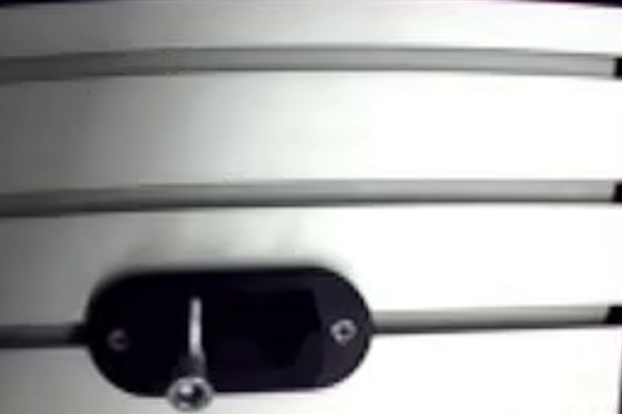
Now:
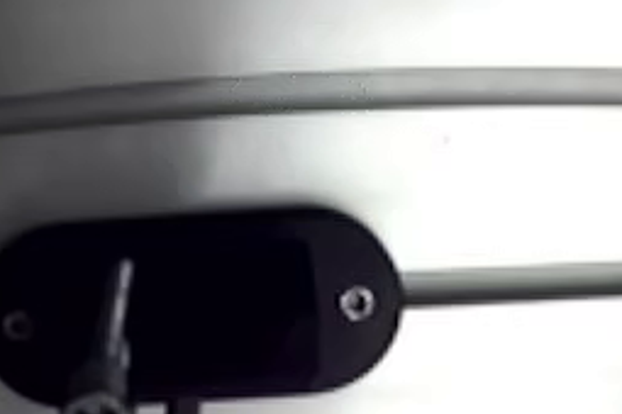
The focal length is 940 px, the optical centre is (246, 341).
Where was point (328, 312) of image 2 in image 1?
[326, 337]
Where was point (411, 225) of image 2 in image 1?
[379, 280]
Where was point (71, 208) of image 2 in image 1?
[157, 263]
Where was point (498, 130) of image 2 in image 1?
[438, 219]
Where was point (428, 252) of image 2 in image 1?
[390, 299]
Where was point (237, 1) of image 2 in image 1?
[272, 131]
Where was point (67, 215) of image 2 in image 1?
[153, 268]
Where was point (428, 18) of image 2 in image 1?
[394, 145]
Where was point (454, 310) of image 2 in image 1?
[407, 337]
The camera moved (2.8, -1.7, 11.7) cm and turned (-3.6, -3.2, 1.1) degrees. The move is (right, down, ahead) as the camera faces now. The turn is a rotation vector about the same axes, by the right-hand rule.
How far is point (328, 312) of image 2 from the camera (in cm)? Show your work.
Same point in image 1: (326, 337)
Lens distortion: small
Corrected for the turn = (326, 337) rotated by (3.6, 3.2, -1.1) degrees = (379, 276)
Parallax in x = 379 - 328 = 51 px
Pixels from centre = 379 - 246 = 133 px
Depth = (focal length * move right - pixels from centre * move ahead) / parallax = (940 * 2.8 - 133 * 11.7) / 51 = (2632 - 1556.1) / 51 = 1075.9 / 51 = 21.1 cm
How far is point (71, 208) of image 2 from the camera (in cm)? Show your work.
Same point in image 1: (157, 263)
Lens distortion: small
Corrected for the turn = (157, 263) rotated by (3.6, 3.2, -1.1) degrees = (207, 205)
Parallax in x = 207 - 71 = 136 px
Pixels from centre = 207 - 246 = -39 px
Depth = (focal length * move right - pixels from centre * move ahead) / parallax = (940 * 2.8 - (-39) * 11.7) / 136 = (2632 - (-456.3)) / 136 = 3088.3 / 136 = 22.7 cm
